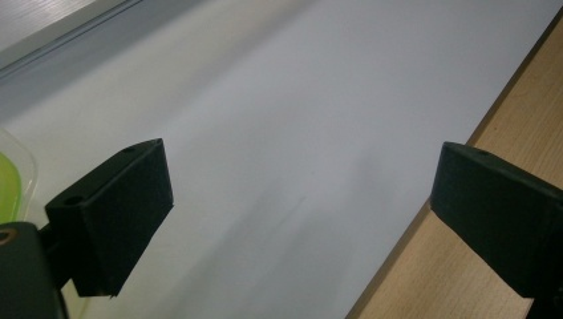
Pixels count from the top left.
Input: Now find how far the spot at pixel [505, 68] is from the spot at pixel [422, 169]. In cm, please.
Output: Roughly 10.1cm.
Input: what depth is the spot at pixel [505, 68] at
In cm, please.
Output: Roughly 18.2cm.
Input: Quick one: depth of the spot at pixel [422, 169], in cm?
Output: Roughly 14.6cm.
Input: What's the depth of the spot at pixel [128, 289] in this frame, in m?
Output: Roughly 0.121m.
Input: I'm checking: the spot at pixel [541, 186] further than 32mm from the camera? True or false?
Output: True.
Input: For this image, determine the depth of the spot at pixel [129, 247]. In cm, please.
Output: Roughly 7.7cm.
